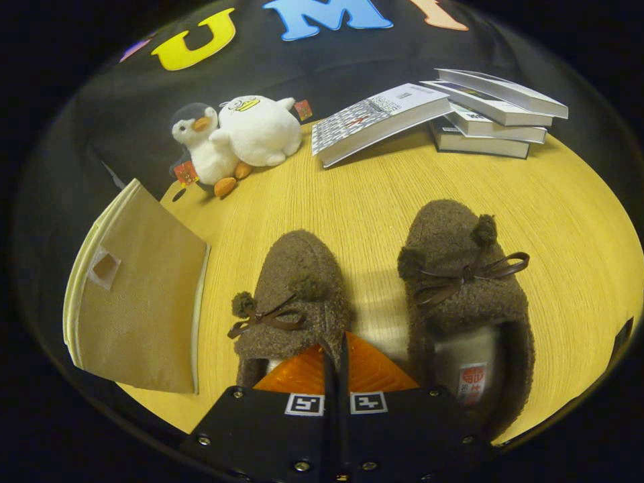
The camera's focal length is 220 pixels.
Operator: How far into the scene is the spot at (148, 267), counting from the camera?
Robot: approx. 18.9 cm
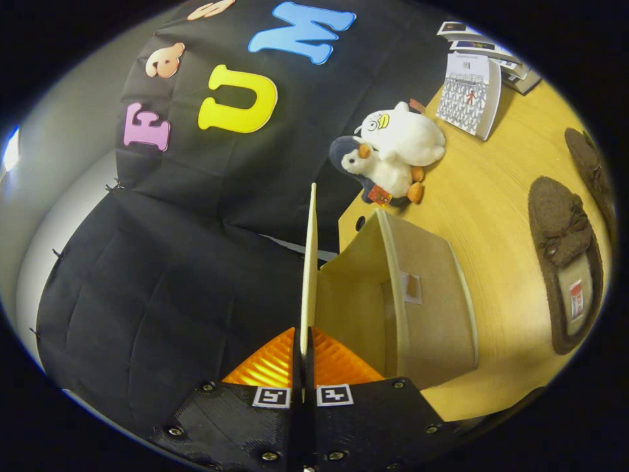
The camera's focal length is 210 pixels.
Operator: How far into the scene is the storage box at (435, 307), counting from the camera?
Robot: approx. 20.3 cm
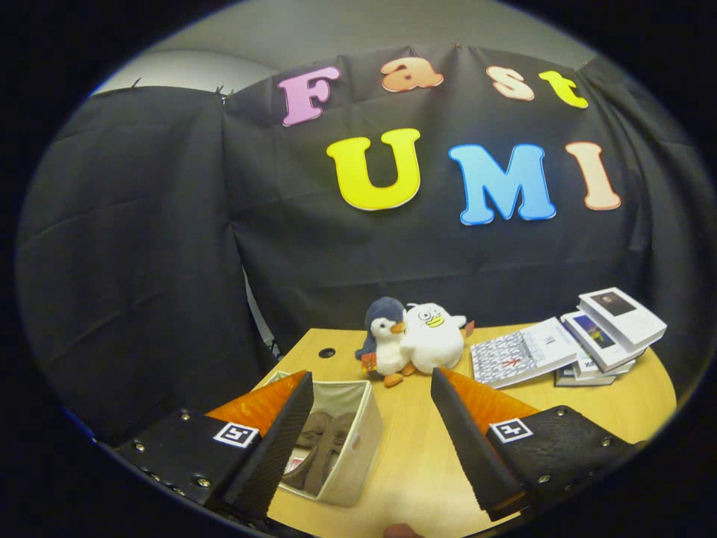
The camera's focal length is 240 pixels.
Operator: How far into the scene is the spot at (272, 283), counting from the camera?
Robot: approx. 103.1 cm
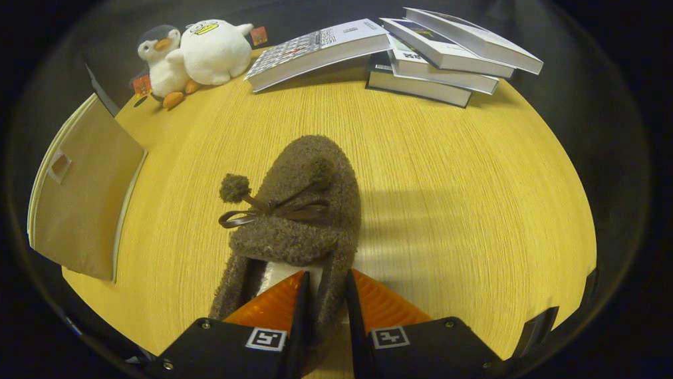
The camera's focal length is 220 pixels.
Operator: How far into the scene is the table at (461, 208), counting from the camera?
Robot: approx. 20.6 cm
